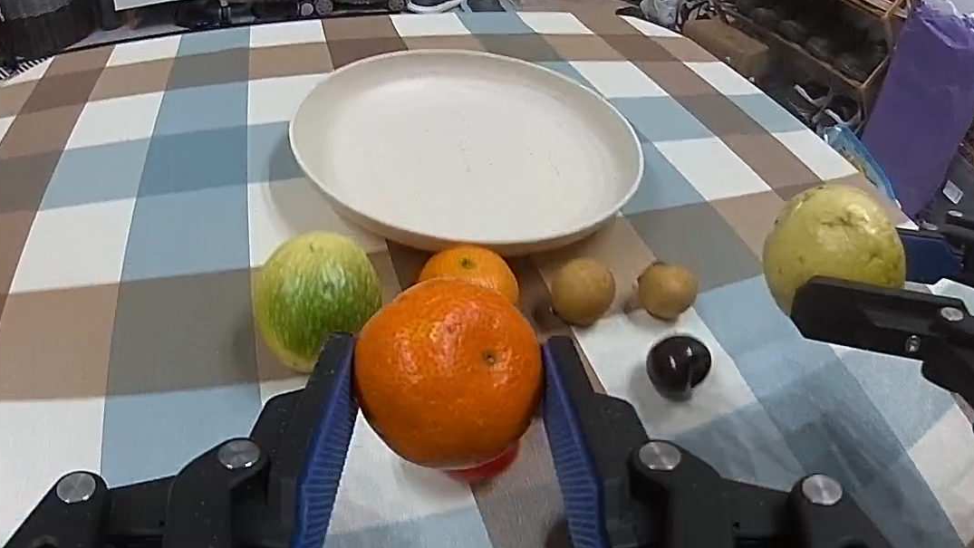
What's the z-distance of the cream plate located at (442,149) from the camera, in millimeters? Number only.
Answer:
375
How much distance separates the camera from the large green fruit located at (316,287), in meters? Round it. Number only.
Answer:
0.21
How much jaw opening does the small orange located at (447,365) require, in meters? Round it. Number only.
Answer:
0.04
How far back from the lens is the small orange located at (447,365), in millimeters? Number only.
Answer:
111
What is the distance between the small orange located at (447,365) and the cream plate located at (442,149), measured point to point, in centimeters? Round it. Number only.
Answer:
27
